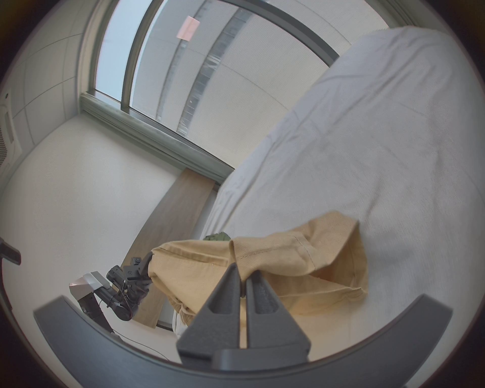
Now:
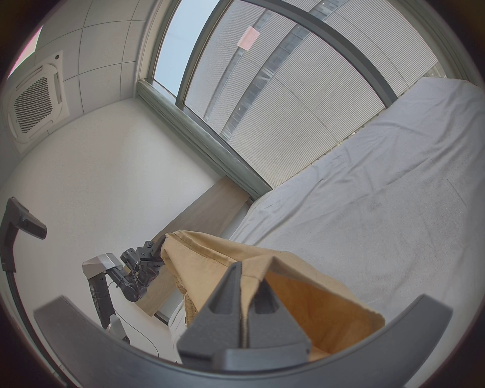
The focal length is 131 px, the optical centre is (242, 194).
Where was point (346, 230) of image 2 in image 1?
[301, 176]
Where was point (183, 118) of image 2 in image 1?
[131, 120]
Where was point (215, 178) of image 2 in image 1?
[177, 173]
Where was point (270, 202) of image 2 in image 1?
[234, 180]
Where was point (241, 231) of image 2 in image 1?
[213, 216]
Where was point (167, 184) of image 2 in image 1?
[129, 191]
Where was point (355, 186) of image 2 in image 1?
[304, 137]
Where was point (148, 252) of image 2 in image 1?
moved
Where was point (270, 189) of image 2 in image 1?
[233, 169]
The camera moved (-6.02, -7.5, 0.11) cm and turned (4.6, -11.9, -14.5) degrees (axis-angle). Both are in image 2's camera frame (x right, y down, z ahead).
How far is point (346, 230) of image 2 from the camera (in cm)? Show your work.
Same point in image 1: (301, 176)
Lens distortion: too large to triangulate
Depth ≈ 30.7 cm
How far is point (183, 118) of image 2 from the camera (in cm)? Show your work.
Same point in image 1: (131, 120)
Lens distortion: too large to triangulate
Depth ≈ 131.8 cm
